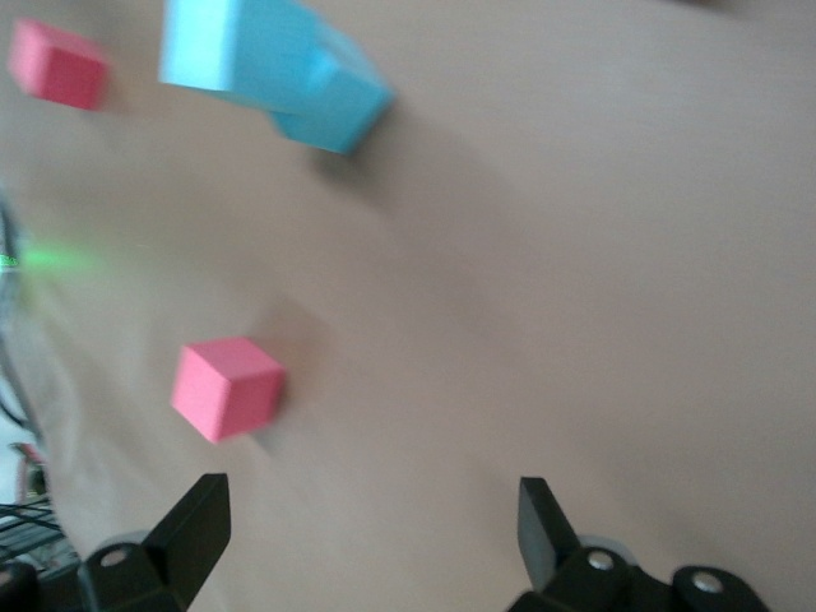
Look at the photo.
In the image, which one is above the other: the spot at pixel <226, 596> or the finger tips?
the finger tips

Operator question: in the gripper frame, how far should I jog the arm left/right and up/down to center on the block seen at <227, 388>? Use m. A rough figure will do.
left by 0.13 and down by 0.03

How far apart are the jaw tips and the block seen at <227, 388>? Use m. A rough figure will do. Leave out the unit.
0.25

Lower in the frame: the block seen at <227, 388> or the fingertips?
the fingertips

